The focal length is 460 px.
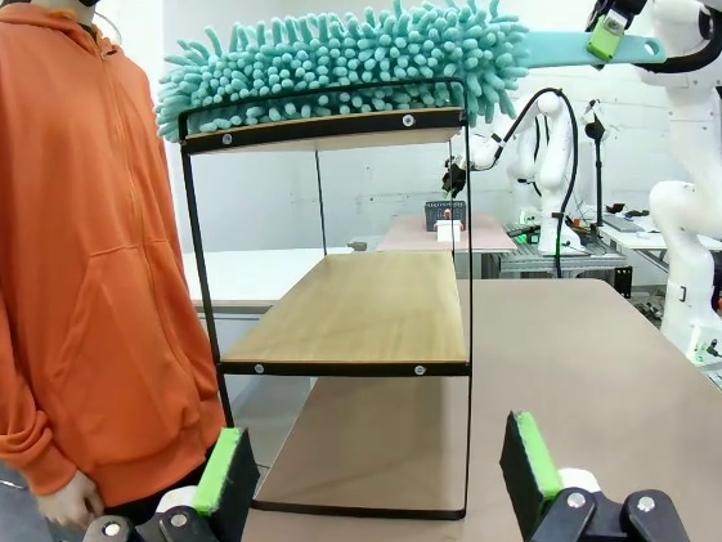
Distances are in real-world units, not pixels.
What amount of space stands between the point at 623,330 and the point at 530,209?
6.532 feet

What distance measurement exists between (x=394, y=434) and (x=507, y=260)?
1584 millimetres

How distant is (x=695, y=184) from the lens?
0.762 metres

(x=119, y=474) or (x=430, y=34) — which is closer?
(x=430, y=34)

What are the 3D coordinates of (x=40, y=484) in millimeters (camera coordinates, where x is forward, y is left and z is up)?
(421, 387, -249)

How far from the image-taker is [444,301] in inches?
18.33

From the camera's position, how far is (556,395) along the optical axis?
1.836 feet

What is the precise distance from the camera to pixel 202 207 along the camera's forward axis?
83.94 inches

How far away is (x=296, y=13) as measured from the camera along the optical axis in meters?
3.224

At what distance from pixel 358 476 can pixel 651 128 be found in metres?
3.829

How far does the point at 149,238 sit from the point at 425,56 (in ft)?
1.596

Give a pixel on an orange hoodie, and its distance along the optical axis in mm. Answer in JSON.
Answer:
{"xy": [45, 233], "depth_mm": 440}

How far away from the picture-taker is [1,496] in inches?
52.18

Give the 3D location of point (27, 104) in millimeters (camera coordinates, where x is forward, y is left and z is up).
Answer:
(403, 369, 195)

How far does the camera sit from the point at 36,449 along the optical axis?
0.413 meters

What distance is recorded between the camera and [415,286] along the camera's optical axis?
0.527m

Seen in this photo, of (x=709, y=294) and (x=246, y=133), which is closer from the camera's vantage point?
(x=246, y=133)

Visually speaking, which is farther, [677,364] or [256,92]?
[677,364]
